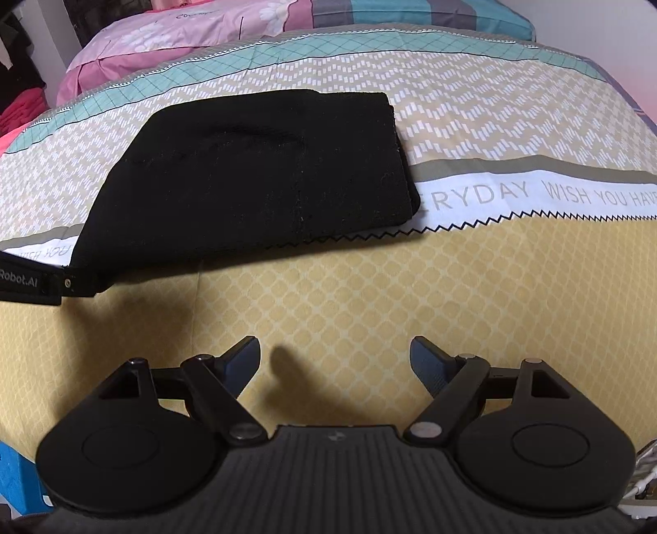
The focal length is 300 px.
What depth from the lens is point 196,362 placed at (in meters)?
0.087

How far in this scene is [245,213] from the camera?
0.187m

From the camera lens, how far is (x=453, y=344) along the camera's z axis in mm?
171

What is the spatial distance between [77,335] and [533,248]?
0.362 meters

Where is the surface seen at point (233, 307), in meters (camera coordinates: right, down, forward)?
(-0.064, 0.026, 0.187)

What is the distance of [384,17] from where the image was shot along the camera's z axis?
67.5cm

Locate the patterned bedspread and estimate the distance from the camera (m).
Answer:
[410, 296], 0.186 m

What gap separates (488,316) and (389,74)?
298mm

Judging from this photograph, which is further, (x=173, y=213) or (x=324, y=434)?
(x=173, y=213)

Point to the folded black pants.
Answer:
[263, 172]

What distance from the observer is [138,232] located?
18.2cm

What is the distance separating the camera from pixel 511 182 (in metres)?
0.220

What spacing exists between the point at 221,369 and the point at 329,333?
92 mm

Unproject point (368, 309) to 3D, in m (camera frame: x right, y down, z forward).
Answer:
(0.021, 0.026, 0.184)

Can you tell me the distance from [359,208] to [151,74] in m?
0.524

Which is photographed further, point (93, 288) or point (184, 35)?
point (184, 35)

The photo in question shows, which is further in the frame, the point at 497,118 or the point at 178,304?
the point at 497,118

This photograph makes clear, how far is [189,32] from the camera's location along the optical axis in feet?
2.201

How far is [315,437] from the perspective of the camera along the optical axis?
0.179 feet
